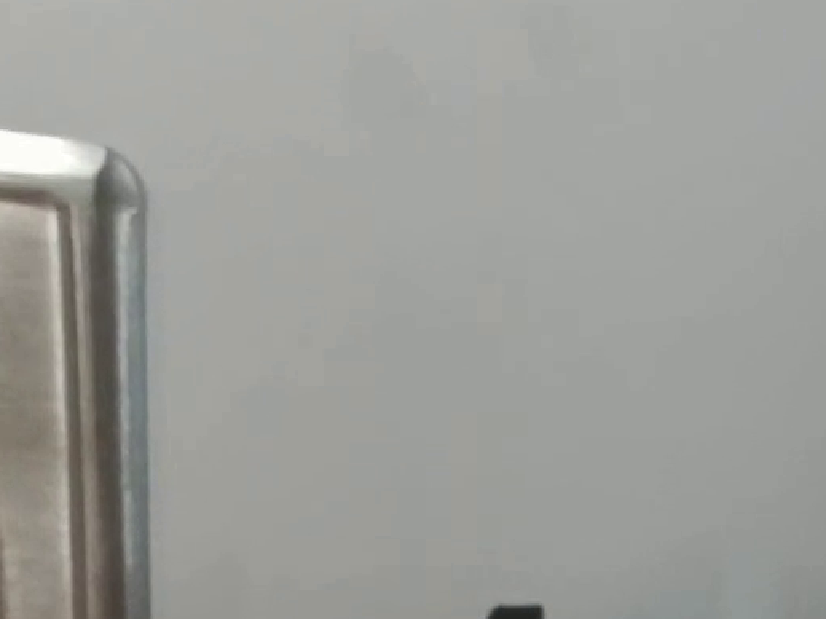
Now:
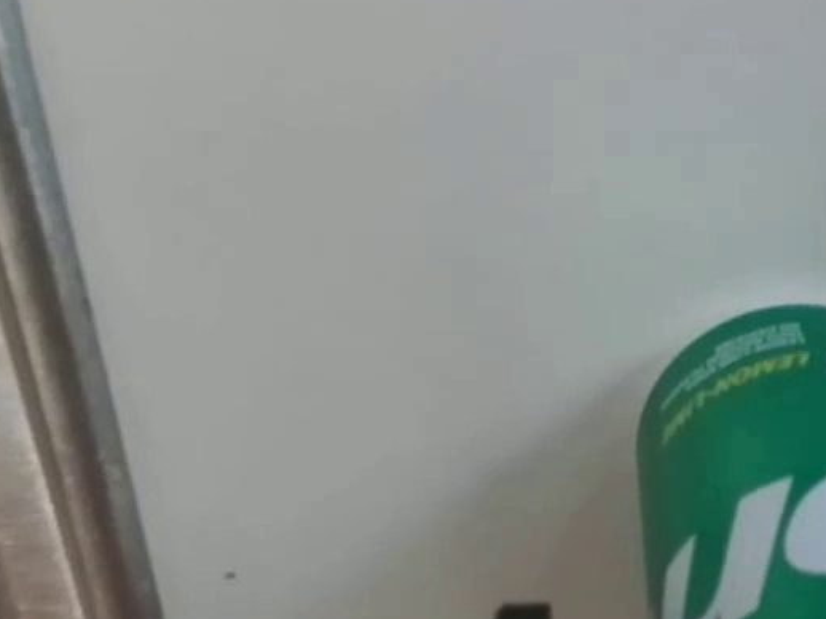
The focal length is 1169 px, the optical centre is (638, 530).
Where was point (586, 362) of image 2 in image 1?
out of view
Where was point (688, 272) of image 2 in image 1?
out of view
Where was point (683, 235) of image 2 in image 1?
out of view
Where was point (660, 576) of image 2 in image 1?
out of view
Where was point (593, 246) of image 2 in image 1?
out of view
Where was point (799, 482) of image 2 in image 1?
out of view
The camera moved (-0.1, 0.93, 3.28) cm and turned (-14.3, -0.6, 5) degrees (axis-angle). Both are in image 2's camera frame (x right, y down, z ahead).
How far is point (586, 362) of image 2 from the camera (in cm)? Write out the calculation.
In image 1: out of view, so can't triangulate
Estimated depth ≈ 21.3 cm
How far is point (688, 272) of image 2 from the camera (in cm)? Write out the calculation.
In image 1: out of view, so can't triangulate
Estimated depth ≈ 20.3 cm
